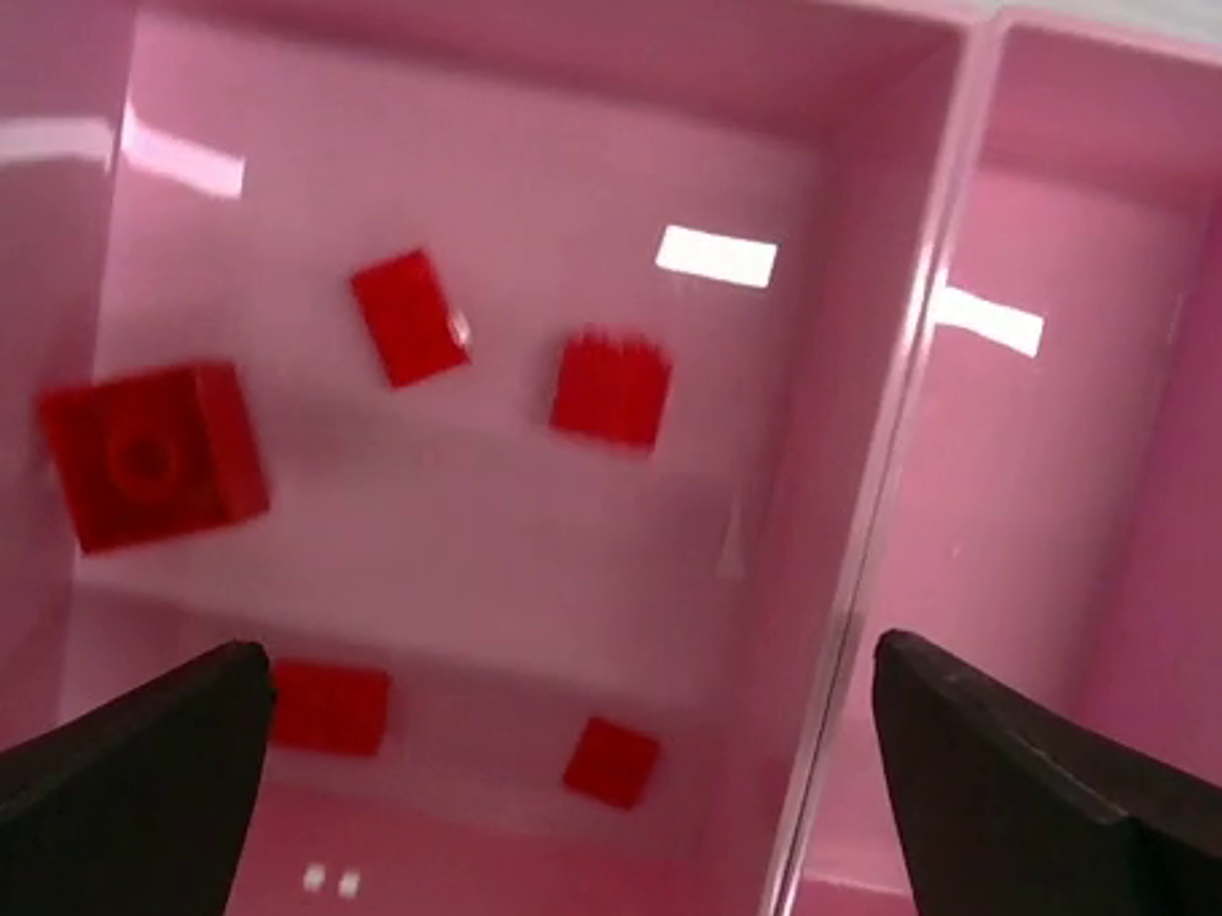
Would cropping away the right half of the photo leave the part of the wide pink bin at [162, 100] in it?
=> yes
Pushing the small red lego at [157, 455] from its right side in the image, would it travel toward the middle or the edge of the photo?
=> the edge
